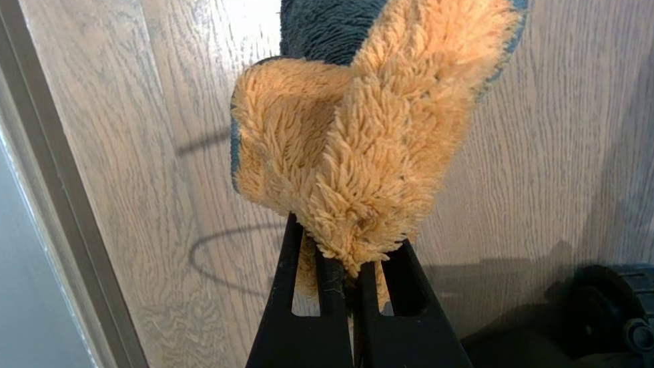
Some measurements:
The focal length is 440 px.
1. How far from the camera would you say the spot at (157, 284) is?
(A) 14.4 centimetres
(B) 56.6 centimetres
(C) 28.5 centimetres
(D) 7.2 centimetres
B
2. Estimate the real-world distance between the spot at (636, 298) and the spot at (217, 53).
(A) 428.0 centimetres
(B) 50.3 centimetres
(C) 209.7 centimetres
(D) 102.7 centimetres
B
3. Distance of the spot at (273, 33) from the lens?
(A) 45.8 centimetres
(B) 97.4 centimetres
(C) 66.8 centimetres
A
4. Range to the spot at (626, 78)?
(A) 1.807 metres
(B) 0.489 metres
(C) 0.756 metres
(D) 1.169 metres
B
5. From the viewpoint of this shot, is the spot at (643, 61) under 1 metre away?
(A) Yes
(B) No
A
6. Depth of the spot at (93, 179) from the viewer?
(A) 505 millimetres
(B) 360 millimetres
A
